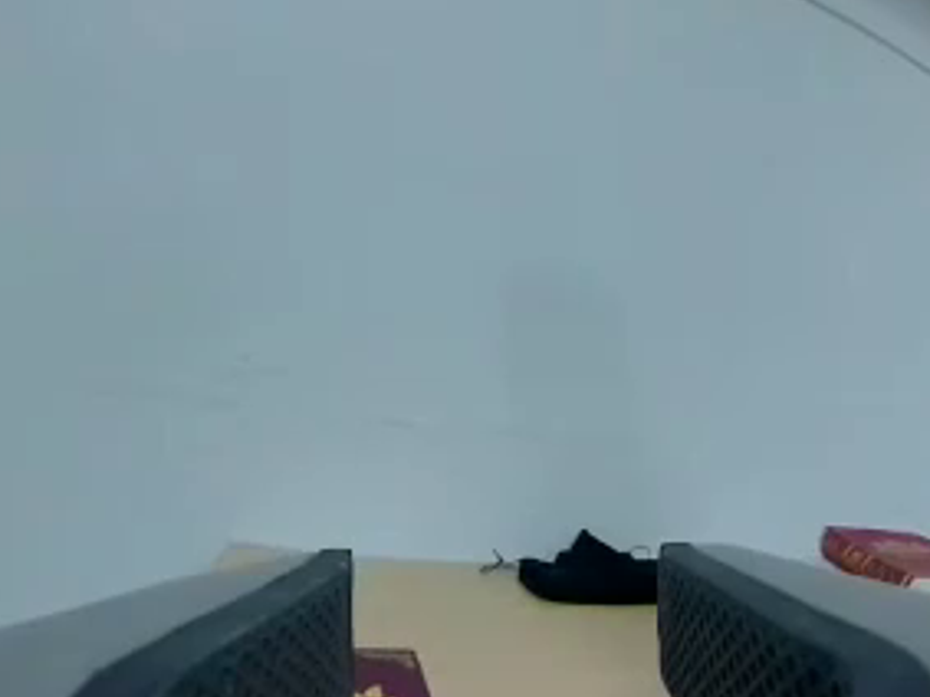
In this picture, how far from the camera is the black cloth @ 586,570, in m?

0.700 m

